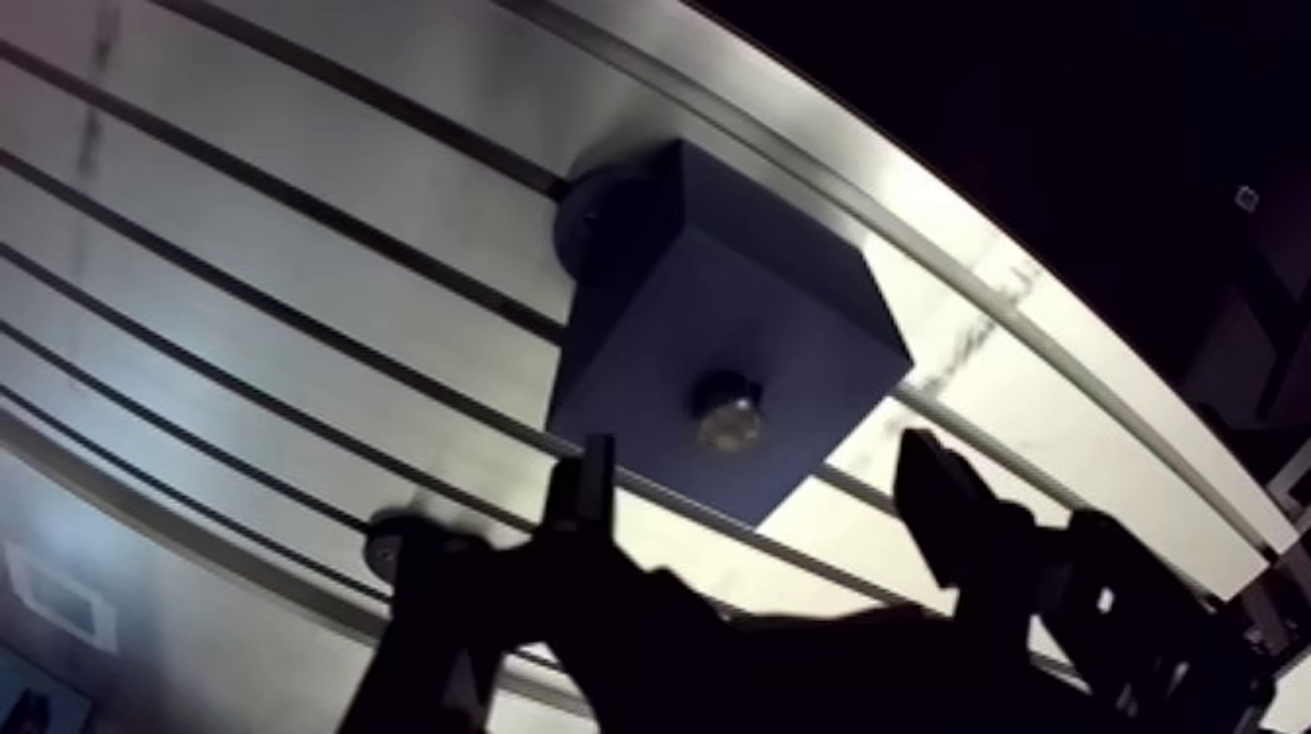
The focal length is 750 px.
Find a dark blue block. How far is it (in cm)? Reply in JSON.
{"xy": [726, 289], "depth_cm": 18.3}
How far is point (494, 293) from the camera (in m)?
0.271
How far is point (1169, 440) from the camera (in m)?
0.289
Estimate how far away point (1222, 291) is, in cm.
76.0
